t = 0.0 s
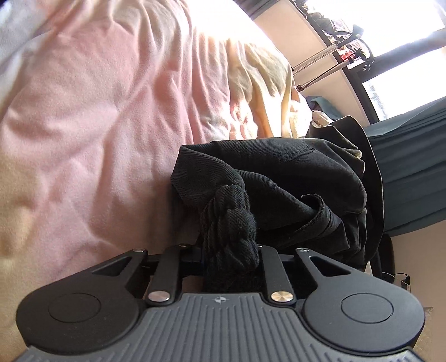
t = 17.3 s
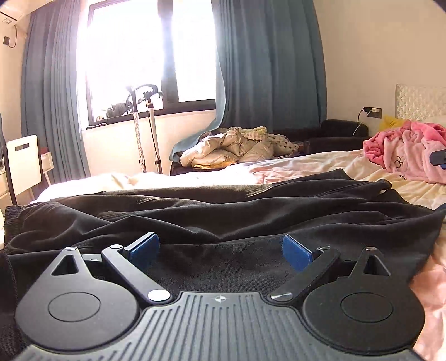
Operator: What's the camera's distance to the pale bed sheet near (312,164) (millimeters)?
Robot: 716 millimeters
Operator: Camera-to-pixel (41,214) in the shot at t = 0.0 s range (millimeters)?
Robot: 88 millimeters
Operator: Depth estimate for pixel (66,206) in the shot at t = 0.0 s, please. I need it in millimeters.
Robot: 104 millimeters
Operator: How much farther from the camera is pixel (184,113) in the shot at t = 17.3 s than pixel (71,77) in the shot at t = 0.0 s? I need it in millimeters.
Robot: 1632 millimeters
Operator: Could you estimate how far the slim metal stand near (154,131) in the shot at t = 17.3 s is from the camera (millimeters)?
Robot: 1374 millimeters
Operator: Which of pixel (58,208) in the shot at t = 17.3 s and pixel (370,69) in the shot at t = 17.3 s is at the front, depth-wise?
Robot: pixel (58,208) in the shot at t = 17.3 s
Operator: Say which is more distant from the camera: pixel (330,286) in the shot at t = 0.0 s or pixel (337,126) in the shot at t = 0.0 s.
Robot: pixel (337,126) in the shot at t = 0.0 s
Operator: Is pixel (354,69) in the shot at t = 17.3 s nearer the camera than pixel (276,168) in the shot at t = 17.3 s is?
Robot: nope
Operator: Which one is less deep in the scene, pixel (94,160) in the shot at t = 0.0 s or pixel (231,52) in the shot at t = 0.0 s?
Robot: pixel (94,160) in the shot at t = 0.0 s
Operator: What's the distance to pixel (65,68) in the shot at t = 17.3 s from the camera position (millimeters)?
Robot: 1234 millimeters
